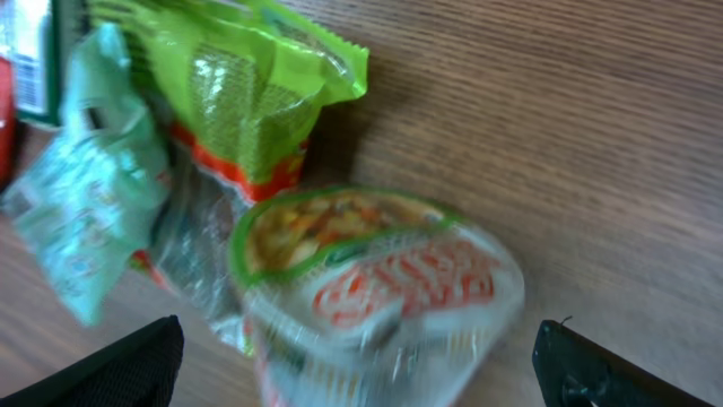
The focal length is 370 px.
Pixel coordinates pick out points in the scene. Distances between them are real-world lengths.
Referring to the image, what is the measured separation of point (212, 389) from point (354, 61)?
0.228 meters

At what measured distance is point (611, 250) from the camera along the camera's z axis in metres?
0.147

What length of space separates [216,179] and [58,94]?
0.096m

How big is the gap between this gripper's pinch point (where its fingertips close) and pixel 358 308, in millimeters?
7

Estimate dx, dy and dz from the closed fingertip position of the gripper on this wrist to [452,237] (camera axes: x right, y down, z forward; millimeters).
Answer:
(33, -22, 33)

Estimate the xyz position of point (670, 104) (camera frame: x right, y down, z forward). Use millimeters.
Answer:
(111, -35, 129)

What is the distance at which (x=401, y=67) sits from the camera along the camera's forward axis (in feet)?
0.498

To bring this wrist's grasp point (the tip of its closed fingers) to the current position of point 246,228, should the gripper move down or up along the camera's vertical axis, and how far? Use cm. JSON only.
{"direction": "up", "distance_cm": 2.6}

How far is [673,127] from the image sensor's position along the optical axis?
0.427ft

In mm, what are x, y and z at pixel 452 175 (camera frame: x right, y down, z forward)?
(41, -11, 158)

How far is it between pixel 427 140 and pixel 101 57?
0.450 ft

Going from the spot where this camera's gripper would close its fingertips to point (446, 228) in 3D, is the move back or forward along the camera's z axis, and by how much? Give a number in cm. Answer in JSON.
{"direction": "forward", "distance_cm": 3.7}

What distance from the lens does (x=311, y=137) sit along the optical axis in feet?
0.564

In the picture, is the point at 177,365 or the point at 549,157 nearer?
the point at 177,365

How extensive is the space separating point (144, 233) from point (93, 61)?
7.3 centimetres

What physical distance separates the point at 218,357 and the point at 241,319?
8.3 cm

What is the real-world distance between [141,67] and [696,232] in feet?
0.757

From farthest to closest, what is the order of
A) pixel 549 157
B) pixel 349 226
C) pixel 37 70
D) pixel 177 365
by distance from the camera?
pixel 37 70, pixel 549 157, pixel 349 226, pixel 177 365

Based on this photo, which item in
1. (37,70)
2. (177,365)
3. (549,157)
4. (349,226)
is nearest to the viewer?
(177,365)

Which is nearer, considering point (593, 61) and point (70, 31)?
point (593, 61)

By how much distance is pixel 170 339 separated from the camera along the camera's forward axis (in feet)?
0.292

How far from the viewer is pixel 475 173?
6.09 inches

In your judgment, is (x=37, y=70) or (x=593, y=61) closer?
(x=593, y=61)

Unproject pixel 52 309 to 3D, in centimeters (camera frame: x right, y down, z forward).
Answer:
(-22.7, 7.9, 26.9)

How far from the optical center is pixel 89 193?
0.137 m

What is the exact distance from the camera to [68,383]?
6.1 cm

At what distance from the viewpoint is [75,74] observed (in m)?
0.141
